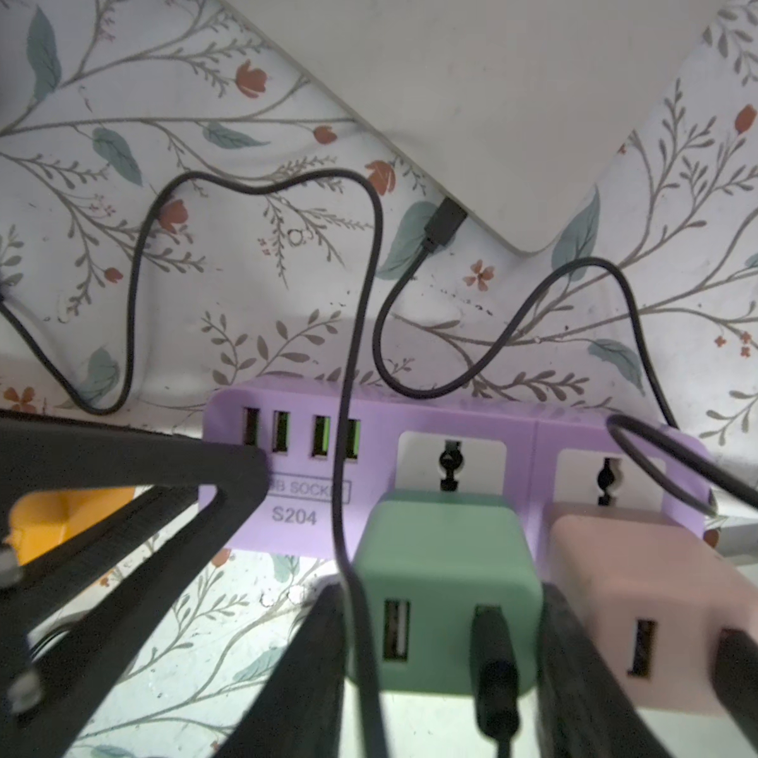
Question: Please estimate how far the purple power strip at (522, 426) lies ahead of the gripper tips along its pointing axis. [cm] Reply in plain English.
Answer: The approach depth from the fingertips to the purple power strip at (522, 426) is about 5.0 cm.

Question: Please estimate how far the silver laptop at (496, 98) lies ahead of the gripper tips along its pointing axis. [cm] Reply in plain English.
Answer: The approach depth from the fingertips to the silver laptop at (496, 98) is about 11.0 cm.

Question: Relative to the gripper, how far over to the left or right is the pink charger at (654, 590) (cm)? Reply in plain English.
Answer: The lateral shift required before the jaws line up with the pink charger at (654, 590) is 4.7 cm to the right.

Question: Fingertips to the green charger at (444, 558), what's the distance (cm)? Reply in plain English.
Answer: The green charger at (444, 558) lies roughly 1.5 cm from the fingertips.

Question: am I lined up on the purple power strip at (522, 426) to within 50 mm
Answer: Yes

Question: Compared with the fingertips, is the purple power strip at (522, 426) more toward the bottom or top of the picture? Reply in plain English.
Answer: The purple power strip at (522, 426) is nearer the top of the picture than the fingertips.

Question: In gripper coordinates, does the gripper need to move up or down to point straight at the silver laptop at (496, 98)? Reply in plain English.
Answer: In the gripper's own frame, pointing straight at the silver laptop at (496, 98) requires the gripper to move up.

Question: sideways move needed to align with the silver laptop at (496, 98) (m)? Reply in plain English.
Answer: With respect to the gripper tips, the lateral displacement of the silver laptop at (496, 98) is 0.018 m to the right.

